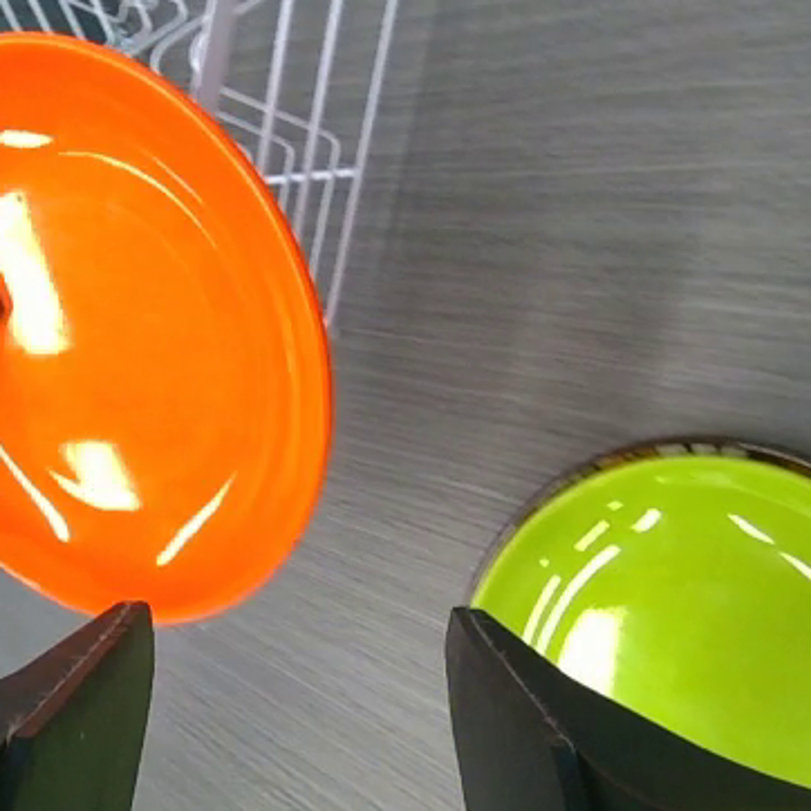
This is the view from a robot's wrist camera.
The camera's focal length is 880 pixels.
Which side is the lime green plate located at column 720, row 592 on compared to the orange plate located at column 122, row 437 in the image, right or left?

right

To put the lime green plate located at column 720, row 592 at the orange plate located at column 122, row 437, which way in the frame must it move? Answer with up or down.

up

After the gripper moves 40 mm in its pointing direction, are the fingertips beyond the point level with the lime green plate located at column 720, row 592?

no

